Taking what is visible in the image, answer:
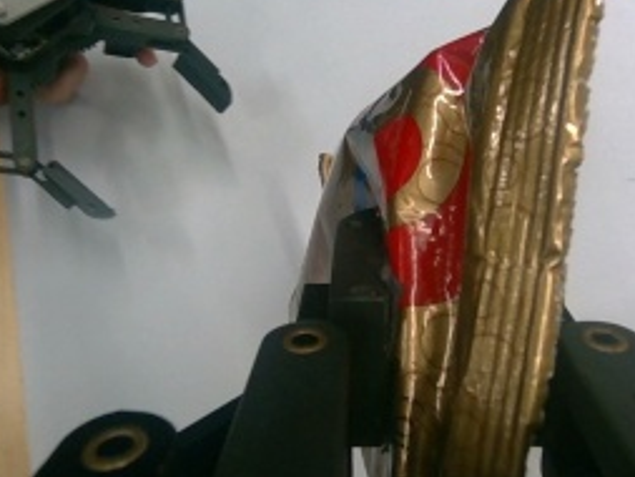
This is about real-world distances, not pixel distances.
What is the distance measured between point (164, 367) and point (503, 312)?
26.3 centimetres

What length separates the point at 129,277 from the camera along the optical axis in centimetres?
32.6

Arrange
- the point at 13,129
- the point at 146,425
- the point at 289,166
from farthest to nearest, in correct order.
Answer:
the point at 289,166 → the point at 13,129 → the point at 146,425

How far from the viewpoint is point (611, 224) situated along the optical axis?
0.314 m

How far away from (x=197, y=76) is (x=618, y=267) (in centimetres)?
26.7

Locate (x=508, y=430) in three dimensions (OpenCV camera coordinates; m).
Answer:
(0.024, 0.024, 0.067)

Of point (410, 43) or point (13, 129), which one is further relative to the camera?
point (410, 43)

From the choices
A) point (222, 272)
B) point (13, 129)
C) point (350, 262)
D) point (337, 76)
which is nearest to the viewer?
point (350, 262)

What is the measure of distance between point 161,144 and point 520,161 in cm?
32.9

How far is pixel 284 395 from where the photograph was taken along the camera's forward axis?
6.3 cm

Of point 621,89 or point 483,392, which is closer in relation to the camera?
point 483,392

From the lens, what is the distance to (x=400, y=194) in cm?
8.1

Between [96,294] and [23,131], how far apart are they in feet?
0.318

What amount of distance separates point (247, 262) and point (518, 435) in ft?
0.870

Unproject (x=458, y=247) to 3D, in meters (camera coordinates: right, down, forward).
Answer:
(0.020, 0.001, 0.077)

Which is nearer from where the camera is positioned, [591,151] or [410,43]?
[591,151]

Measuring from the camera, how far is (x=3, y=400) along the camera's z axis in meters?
0.302

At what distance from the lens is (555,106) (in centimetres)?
6.3

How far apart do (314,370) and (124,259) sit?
0.939 ft

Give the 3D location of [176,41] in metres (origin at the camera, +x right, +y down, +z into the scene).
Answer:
(-0.076, -0.108, 0.305)

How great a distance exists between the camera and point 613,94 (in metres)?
0.355

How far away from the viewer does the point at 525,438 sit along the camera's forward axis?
6.7 cm

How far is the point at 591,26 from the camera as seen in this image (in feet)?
0.201
